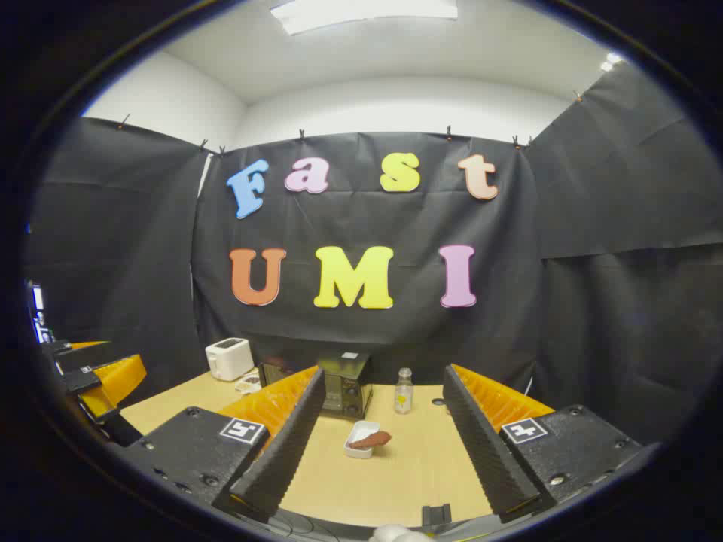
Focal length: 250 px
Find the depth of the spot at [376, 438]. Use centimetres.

43

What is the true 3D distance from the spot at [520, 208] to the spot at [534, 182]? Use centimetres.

21

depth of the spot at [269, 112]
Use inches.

55

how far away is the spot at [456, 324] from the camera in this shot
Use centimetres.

97

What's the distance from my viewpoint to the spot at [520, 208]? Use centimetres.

96

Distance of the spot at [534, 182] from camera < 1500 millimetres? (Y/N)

Y.

